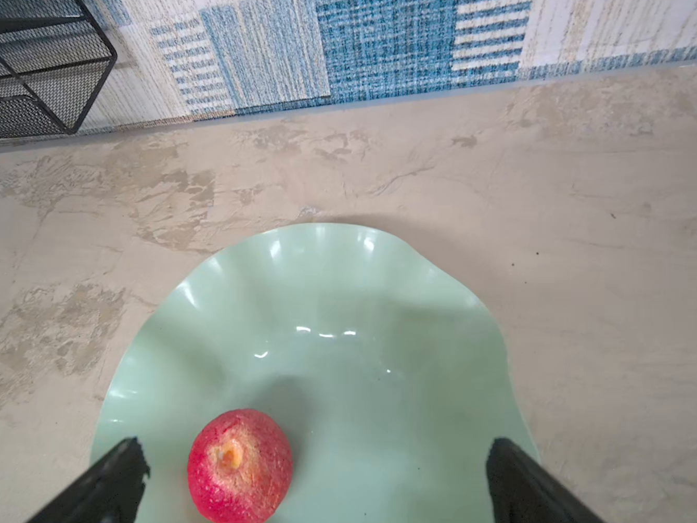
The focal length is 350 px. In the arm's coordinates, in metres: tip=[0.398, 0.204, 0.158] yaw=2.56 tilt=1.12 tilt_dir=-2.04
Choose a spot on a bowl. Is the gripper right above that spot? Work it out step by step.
Bowl: pixel (316, 327)
Where the gripper would land: (366, 503)
Gap right in the picture ~ -0.025 m
Gap up in the picture ~ 0.100 m
Picture right, in the arm's axes = (cos(yaw), sin(yaw)) = (cos(2.56), sin(2.56)) = (-0.836, 0.549)
Picture up, in the arm's axes = (-sin(yaw), cos(yaw)) = (-0.549, -0.836)
Move = gap right * picture right + gap up * picture up = -0.025 * (-0.836, 0.549) + 0.100 * (-0.549, -0.836) = (-0.034, -0.097) m
Goal = tip + move = (0.398, 0.204) + (-0.034, -0.097) = (0.364, 0.107) m
Length of the move = sqrt((-0.034)**2 + (-0.097)**2) = 0.103 m
Lined up (within 0.02 m)? 0.103 >= 0.02, so no
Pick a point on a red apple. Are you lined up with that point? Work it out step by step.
Red apple: pixel (240, 470)
Where the gripper would land: (366, 503)
Gap right in the picture ~ -0.060 m
Gap up in the picture ~ 0.012 m
Picture right, in the arm's axes = (cos(yaw), sin(yaw)) = (cos(2.56), sin(2.56)) = (-0.836, 0.549)
Picture up, in the arm's axes = (-sin(yaw), cos(yaw)) = (-0.549, -0.836)
Move = gap right * picture right + gap up * picture up = -0.060 * (-0.836, 0.549) + 0.012 * (-0.549, -0.836) = (0.044, -0.043) m
Goal = tip + move = (0.398, 0.204) + (0.044, -0.043) = (0.442, 0.161) m
Length of the move = sqrt(0.044**2 + (-0.043)**2) = 0.062 m
Lined up (within 0.02 m)? 0.062 >= 0.02, so no
